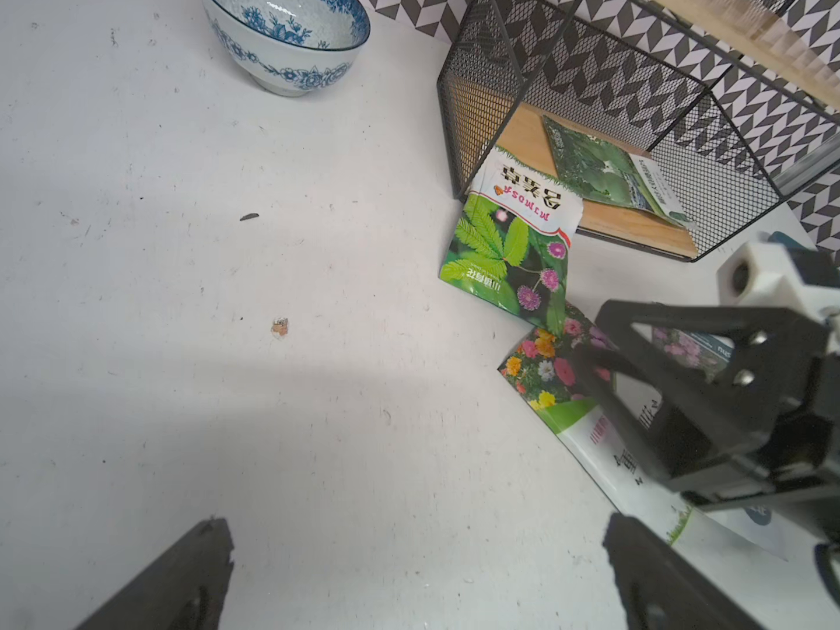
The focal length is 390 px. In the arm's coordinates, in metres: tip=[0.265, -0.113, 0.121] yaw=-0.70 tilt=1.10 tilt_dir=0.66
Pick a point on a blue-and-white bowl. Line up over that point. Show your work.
Blue-and-white bowl: pixel (287, 18)
Spot straight below the gripper: (300, 544)
Error right in the picture ≈ -0.060 m
Error up in the picture ≈ 0.344 m
Picture right, in the arm's axes = (cos(yaw), sin(yaw)) = (cos(-0.70), sin(-0.70)) = (0.765, -0.644)
Picture up, in the arm's axes = (-sin(yaw), cos(yaw)) = (0.644, 0.765)
Move = error right × picture right + error up × picture up = -0.060 × (0.765, -0.644) + 0.344 × (0.644, 0.765) = (0.176, 0.302) m
Target = tip + move = (0.265, -0.113) + (0.176, 0.302) = (0.441, 0.189) m
Distance to move = √(0.176² + 0.302²) = 0.350 m
Lined up before the move (within 0.02 m)? 0.350 ≥ 0.02, so no
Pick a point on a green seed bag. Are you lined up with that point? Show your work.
Green seed bag: pixel (513, 237)
Spot straight below the gripper: (300, 544)
Error right in the picture ≈ 0.146 m
Error up in the picture ≈ 0.203 m
Picture right, in the arm's axes = (cos(yaw), sin(yaw)) = (cos(-0.70), sin(-0.70)) = (0.765, -0.644)
Picture up, in the arm's axes = (-sin(yaw), cos(yaw)) = (0.644, 0.765)
Move = error right × picture right + error up × picture up = 0.146 × (0.765, -0.644) + 0.203 × (0.644, 0.765) = (0.242, 0.061) m
Target = tip + move = (0.265, -0.113) + (0.242, 0.061) = (0.507, -0.052) m
Distance to move = √(0.242² + 0.061²) = 0.250 m
Lined up (within 0.02 m)? 0.250 ≥ 0.02, so no
